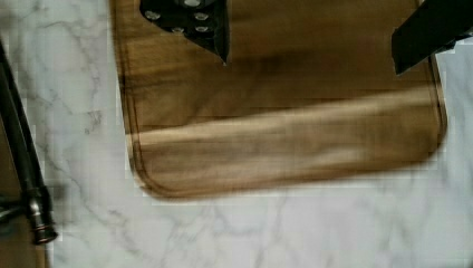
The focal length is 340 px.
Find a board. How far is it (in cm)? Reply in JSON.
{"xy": [302, 114], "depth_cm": 42.0}
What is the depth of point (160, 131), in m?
0.418
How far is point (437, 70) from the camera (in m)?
0.428
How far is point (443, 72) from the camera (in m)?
0.440
